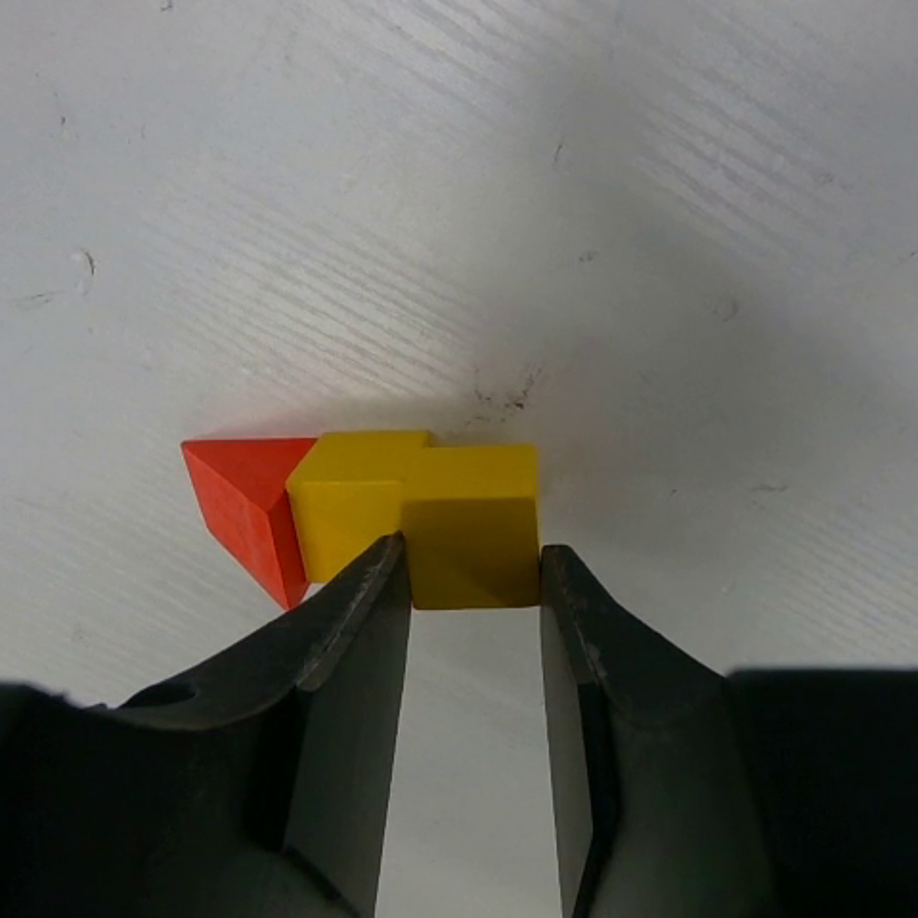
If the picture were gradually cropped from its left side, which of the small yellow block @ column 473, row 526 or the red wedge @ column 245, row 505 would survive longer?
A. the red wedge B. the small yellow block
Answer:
B. the small yellow block
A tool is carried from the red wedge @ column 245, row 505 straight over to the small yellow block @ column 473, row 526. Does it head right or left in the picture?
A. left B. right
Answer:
B. right
